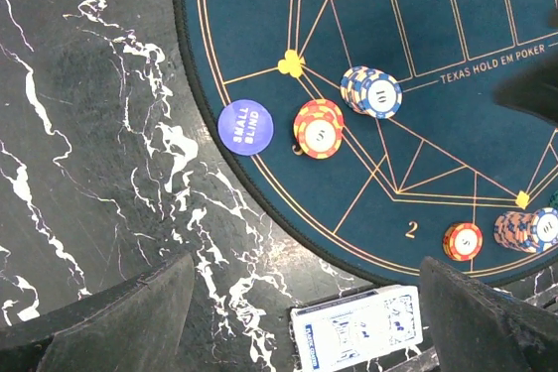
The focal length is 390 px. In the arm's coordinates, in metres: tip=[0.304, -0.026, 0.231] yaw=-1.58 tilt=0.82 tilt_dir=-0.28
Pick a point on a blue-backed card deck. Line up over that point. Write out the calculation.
Blue-backed card deck: at (341, 333)
Going straight down, the gripper lands at: (242, 215)
Gap right in the picture ≈ 0.091 m
Gap up in the picture ≈ -0.114 m
Picture right, in the arm's axes = (cos(yaw), sin(yaw)) = (cos(-1.58), sin(-1.58)) = (-0.009, -1.000)
Picture up, in the arm's axes = (-sin(yaw), cos(yaw)) = (1.000, -0.009)
Move = gap right × picture right + gap up × picture up = 0.091 × (-0.009, -1.000) + (-0.114) × (1.000, -0.009) = (-0.115, -0.090) m
Goal = tip + move = (0.304, -0.026) + (-0.115, -0.090) = (0.189, -0.116) m
Length of the move = √((-0.115)² + (-0.090)²) = 0.146 m
Lined up already (within 0.02 m)? 0.146 ≥ 0.02, so no
